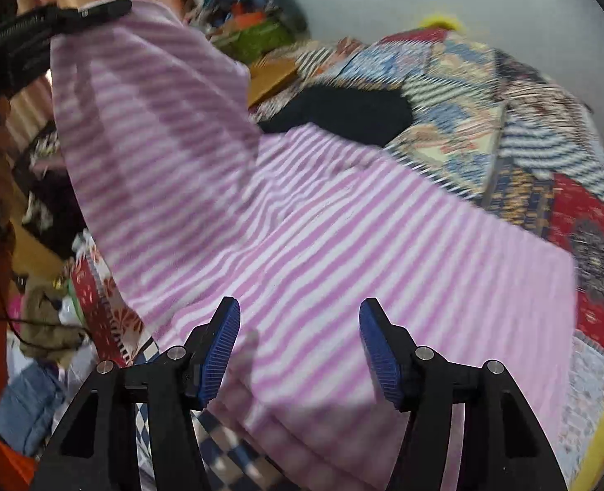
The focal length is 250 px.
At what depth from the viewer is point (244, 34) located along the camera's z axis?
3.580ft

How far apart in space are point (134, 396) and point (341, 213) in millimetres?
192

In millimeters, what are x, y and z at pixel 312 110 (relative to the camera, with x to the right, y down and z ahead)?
(19, -228, 390)

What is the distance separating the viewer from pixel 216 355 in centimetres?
8.4

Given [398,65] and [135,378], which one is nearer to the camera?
[135,378]

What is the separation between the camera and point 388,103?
0.377m

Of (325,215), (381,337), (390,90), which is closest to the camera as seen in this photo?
(381,337)

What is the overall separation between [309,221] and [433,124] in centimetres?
22.4

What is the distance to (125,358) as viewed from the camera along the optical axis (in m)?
0.193

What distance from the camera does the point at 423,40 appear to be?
45.5 cm

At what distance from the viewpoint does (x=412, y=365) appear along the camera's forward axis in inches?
2.84

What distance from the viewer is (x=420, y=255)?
6.85 inches

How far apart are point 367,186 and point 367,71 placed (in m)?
0.455

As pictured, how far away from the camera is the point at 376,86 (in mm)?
448

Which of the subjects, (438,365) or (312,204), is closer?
(438,365)

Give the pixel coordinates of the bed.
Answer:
[511, 104]

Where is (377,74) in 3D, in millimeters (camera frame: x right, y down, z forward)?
(176, -391, 470)

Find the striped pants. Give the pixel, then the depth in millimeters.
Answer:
(345,257), 185 millimeters
